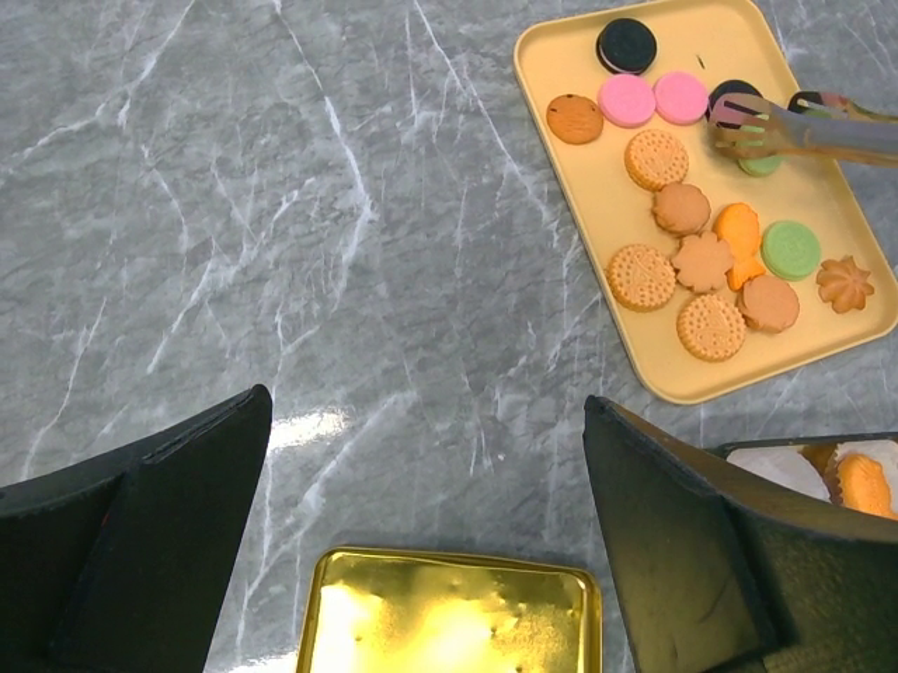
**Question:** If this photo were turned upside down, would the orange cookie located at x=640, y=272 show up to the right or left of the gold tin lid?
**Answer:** left

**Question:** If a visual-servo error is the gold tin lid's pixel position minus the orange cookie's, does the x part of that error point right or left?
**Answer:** left

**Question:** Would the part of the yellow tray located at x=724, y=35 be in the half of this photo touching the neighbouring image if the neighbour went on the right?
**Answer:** yes

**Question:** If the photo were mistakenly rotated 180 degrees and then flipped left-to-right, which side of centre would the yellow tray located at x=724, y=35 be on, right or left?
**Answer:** right

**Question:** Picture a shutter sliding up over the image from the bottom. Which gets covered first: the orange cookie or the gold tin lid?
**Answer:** the gold tin lid

